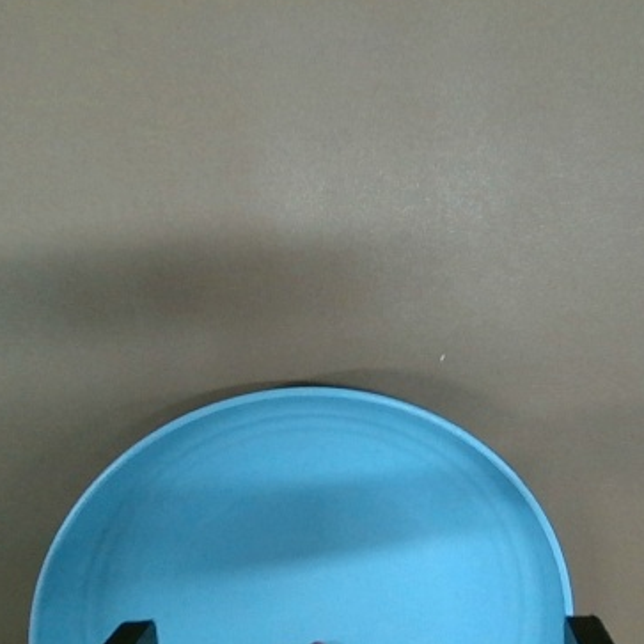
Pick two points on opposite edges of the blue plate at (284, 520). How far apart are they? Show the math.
True size ~ 19.0 cm
Opposite edges: (36, 593), (570, 593)
Apparent size = 570 - 36 = 534 px
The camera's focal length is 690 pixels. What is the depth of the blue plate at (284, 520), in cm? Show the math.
Depth = focal length * true size / apparent size = 690 * 19.0 / 534 = 24.6 cm
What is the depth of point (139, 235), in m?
0.242
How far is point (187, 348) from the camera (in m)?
0.250
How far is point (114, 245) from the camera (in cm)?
24.2
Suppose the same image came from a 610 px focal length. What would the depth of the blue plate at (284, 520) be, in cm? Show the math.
Depth = focal length * true size / apparent size = 610 * 19.0 / 534 = 21.7 cm
